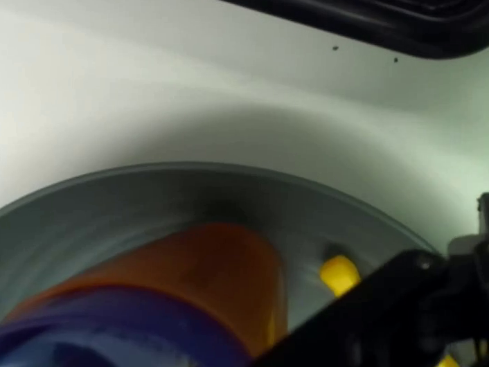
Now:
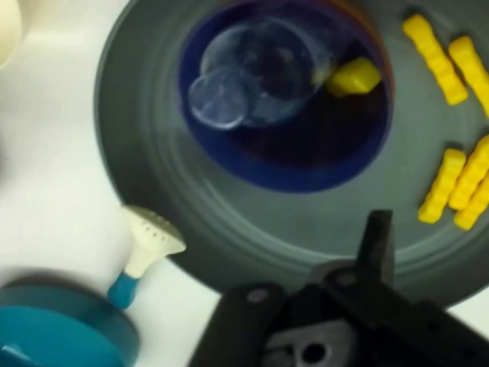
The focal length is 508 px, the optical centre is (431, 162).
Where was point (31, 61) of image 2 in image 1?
out of view
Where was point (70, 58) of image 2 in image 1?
out of view
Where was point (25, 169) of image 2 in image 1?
out of view
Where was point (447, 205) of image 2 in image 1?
out of view
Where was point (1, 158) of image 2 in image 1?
out of view
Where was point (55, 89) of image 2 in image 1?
out of view
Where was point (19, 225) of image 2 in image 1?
out of view
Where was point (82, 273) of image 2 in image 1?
out of view
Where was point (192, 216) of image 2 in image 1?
out of view
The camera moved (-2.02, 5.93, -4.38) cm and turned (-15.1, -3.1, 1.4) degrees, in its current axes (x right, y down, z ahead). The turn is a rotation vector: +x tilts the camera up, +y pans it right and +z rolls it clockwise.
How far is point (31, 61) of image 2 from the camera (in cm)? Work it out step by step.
Same point in image 1: out of view, so can't triangulate
Estimated depth ~ 28.1 cm
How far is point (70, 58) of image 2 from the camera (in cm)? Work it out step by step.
Same point in image 1: out of view, so can't triangulate
Estimated depth ~ 28.1 cm
